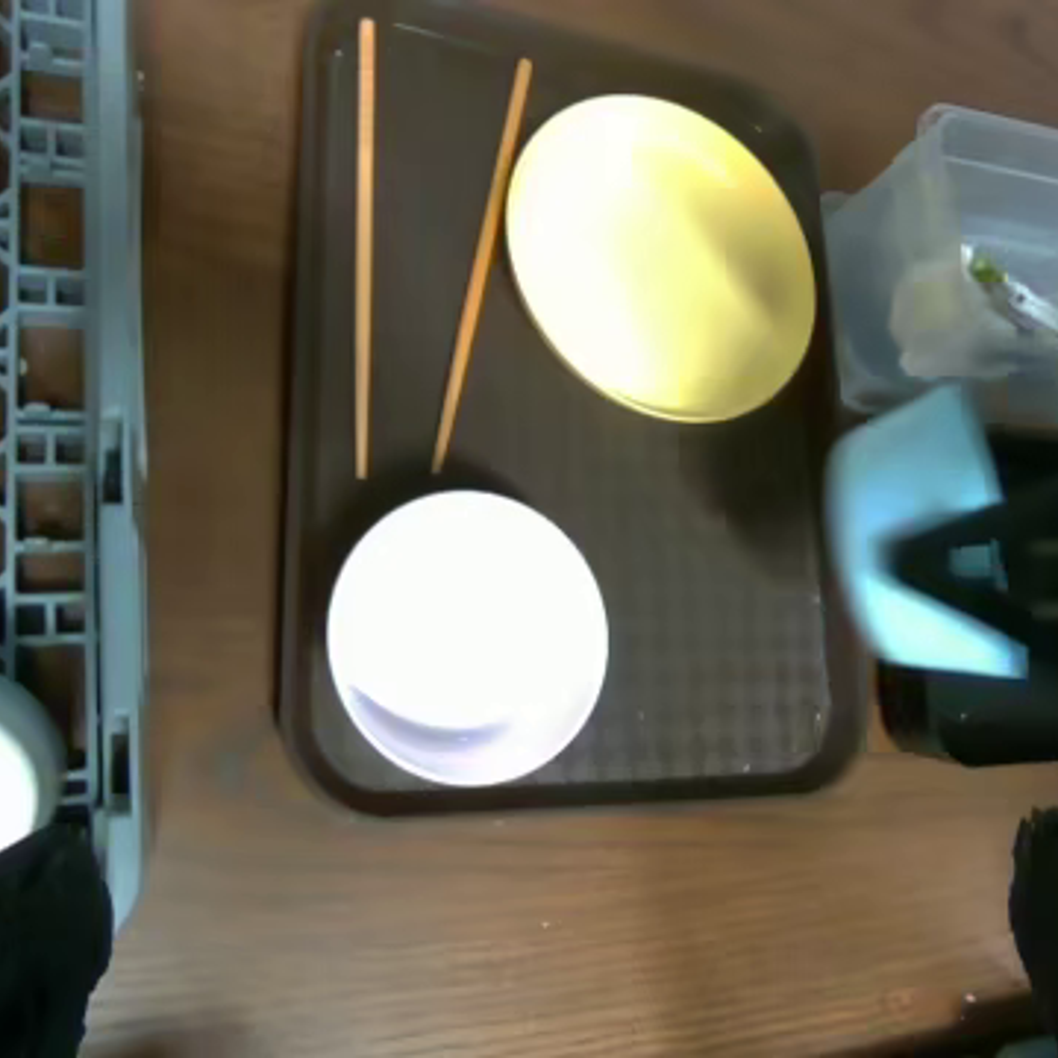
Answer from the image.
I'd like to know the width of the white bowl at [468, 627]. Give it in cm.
12.0 cm
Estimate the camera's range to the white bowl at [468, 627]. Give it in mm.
431 mm
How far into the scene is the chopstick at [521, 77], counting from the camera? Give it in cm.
50.9 cm
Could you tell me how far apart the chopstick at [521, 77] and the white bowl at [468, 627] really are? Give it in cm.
29.7 cm
